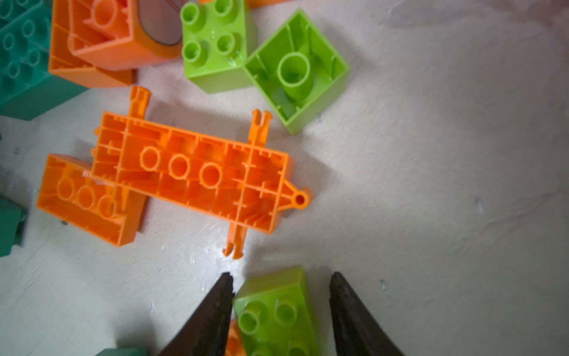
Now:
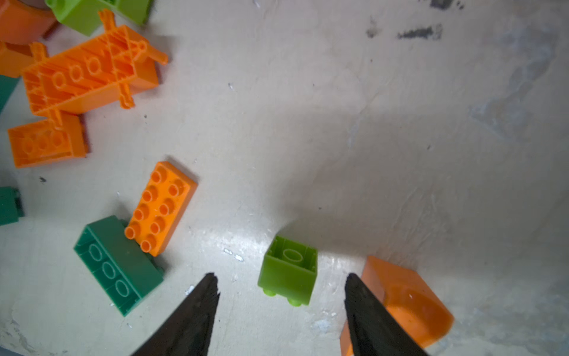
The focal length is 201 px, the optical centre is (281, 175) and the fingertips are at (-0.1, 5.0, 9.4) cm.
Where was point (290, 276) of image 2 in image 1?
out of view
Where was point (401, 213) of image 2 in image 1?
out of view
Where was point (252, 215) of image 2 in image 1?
out of view
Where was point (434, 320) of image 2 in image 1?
out of view
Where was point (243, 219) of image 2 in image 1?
out of view
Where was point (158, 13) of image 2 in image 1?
[320, 125]
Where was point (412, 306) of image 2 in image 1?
out of view
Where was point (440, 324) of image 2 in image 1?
out of view
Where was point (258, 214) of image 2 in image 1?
out of view
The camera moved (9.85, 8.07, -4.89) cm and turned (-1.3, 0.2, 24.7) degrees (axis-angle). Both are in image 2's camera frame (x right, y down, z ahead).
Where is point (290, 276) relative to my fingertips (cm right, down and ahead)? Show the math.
Match in image 1: out of view, so can't triangulate
Depth ≈ 11.3 cm
Right of the camera ≈ 0.5 cm
Down from the camera ≈ 5.3 cm
From the fingertips = (right, down, depth) − fingertips = (0.5, 5.3, 11.3) − (-0.1, 5.0, 9.4) = (0.6, 0.3, 1.9) cm
Would closing now pinch that exact spot? no
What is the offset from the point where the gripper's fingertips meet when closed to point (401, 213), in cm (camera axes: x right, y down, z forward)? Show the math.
Match in image 1: out of view, so can't triangulate
Depth ≈ 12.9 cm
Right of the camera = (x − centre x) × depth ÷ focal length = (401 − 281) × 12.9 ÷ 201 = 7.7 cm
Down from the camera = (y − centre y) × depth ÷ focal length = (213 − 175) × 12.9 ÷ 201 = 2.4 cm
From the fingertips = (right, down, depth) − fingertips = (7.7, 2.4, 12.9) − (-0.1, 5.0, 9.4) = (7.8, -2.6, 3.5) cm
Would closing now pinch that exact spot? no
